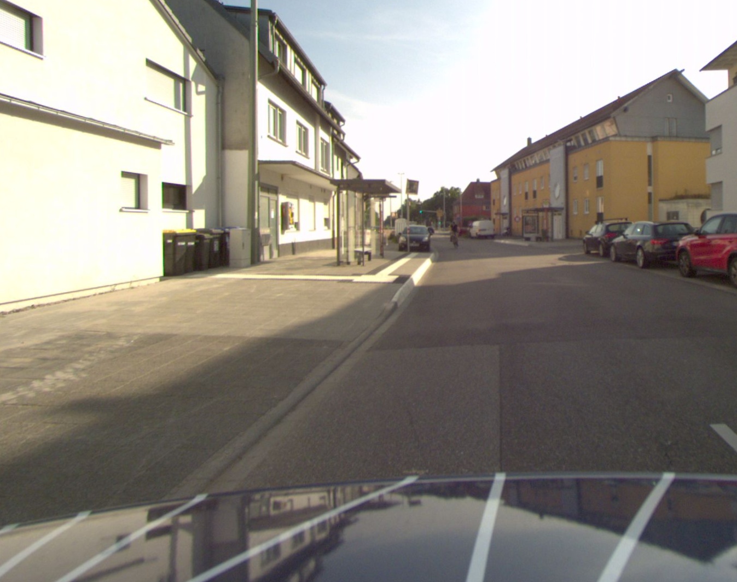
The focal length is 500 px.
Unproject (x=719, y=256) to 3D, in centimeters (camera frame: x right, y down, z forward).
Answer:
(738, -63, 907)

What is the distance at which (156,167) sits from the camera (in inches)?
478

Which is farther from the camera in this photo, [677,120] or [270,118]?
[677,120]

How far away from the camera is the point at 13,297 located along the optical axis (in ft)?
29.9

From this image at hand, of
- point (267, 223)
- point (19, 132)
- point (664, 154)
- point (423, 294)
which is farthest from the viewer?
point (664, 154)

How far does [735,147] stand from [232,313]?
21.4m

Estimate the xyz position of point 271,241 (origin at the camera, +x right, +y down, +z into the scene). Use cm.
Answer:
(-293, -171, 1780)

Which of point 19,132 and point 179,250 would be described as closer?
point 19,132

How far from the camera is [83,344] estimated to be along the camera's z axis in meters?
7.64

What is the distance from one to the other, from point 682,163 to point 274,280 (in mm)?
31852

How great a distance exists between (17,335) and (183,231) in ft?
22.4

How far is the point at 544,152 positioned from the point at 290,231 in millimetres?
37806

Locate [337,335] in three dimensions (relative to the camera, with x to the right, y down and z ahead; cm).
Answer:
(-34, 63, 784)

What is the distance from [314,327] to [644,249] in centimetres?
1009

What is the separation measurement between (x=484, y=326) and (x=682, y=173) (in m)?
32.8

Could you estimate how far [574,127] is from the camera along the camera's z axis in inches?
1679

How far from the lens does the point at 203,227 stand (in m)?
15.5

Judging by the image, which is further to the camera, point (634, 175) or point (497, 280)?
point (634, 175)

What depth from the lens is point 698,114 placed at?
103ft

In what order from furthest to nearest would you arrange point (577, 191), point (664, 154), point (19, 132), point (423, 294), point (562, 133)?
point (562, 133) > point (577, 191) > point (664, 154) > point (423, 294) > point (19, 132)

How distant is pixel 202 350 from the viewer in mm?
7222

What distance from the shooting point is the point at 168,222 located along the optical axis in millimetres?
14042

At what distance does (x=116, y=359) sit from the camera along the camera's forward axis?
22.7 ft
